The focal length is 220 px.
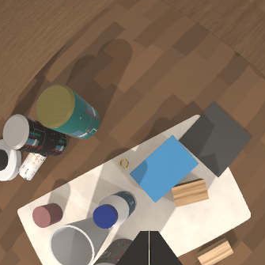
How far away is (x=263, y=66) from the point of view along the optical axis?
985 millimetres

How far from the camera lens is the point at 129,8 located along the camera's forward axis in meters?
0.448

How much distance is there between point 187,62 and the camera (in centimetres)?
40.2

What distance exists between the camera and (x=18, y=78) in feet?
4.008

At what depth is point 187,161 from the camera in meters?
0.306

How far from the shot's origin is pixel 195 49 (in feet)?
1.327

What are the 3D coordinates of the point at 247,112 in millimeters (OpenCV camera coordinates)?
(212, -39, 367)

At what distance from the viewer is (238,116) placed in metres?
0.369

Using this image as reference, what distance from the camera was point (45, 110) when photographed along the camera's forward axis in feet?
0.978

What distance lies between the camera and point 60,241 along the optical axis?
0.979ft
